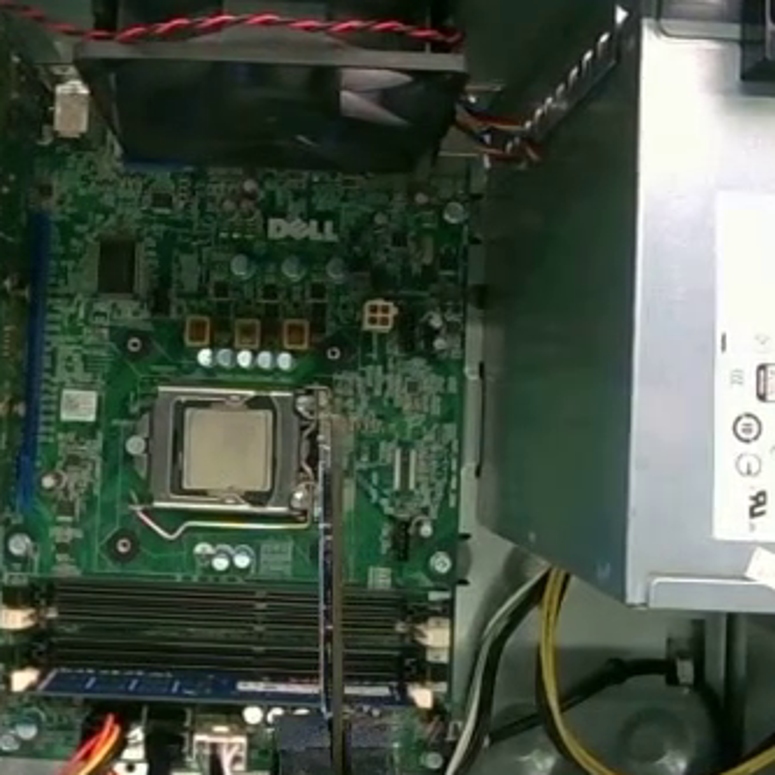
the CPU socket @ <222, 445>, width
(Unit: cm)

Around 5.6 cm

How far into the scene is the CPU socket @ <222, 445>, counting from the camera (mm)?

Around 339 mm

